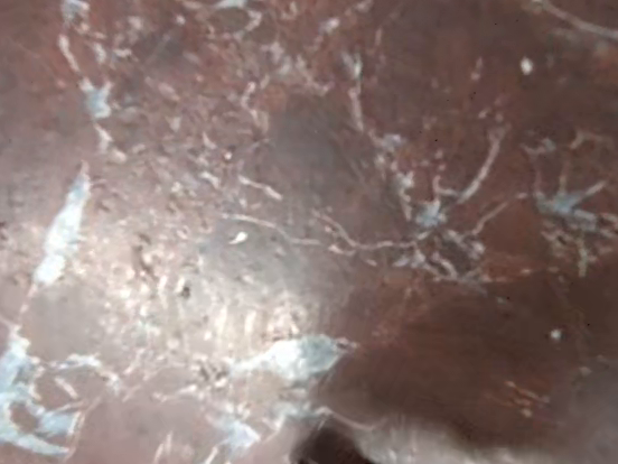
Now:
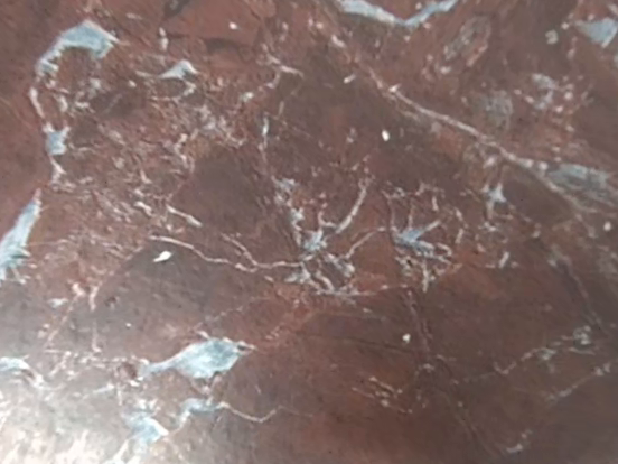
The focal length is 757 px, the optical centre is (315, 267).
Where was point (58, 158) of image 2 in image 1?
[103, 123]
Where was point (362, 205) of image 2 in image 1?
[493, 165]
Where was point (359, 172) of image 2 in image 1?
[490, 119]
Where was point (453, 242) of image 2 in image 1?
out of view
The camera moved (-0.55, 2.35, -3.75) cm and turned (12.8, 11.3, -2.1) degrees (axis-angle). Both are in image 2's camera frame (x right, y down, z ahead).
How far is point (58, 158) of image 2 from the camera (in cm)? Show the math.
Match in image 1: (103, 123)
Lens distortion: small, but non-square pixels can throw off triangulation
Depth by eye ≈ 15.2 cm
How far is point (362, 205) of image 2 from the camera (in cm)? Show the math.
Match in image 1: (493, 165)
Lens distortion: small, but non-square pixels can throw off triangulation
Depth by eye ≈ 15.2 cm
